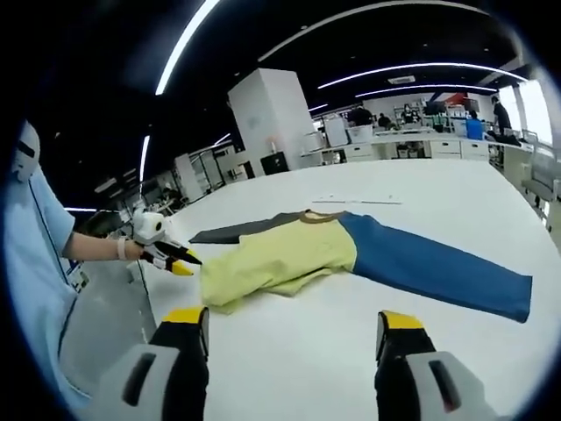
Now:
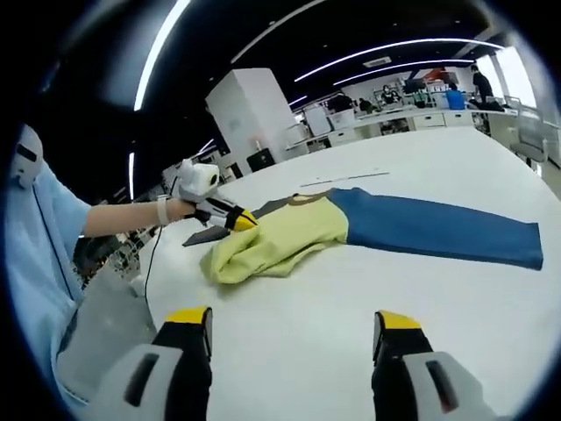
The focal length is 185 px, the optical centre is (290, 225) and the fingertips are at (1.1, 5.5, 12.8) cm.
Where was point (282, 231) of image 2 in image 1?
[292, 249]
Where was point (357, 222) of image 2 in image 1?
[365, 252]
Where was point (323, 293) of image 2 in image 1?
[326, 318]
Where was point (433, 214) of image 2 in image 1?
[438, 255]
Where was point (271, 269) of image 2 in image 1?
[278, 287]
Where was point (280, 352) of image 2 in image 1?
[280, 368]
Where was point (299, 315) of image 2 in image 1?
[301, 336]
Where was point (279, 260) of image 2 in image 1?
[286, 279]
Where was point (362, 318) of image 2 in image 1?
[359, 347]
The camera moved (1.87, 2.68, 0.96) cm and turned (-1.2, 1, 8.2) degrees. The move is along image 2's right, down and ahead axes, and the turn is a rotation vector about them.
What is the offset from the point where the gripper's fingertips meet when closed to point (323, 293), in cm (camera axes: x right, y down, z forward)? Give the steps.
Same point in image 1: (326, 318)
Lens distortion: too large to triangulate
Depth ≈ 20.4 cm
Right of the camera ≈ 3.9 cm
Down from the camera ≈ 7.9 cm
From the fingertips = (right, down, depth) − fingertips = (3.9, 7.9, 20.4) − (1.1, 5.5, 12.8) = (2.8, 2.4, 7.6) cm
Between the fingers? no
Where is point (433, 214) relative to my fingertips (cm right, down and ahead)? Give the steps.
Same point in image 1: (438, 255)
Lens distortion: too large to triangulate
Depth ≈ 21.8 cm
Right of the camera ≈ 21.5 cm
Down from the camera ≈ -1.7 cm
From the fingertips = (right, down, depth) − fingertips = (21.5, -1.7, 21.8) − (1.1, 5.5, 12.8) = (20.4, -7.2, 9.0) cm
Between the fingers? no
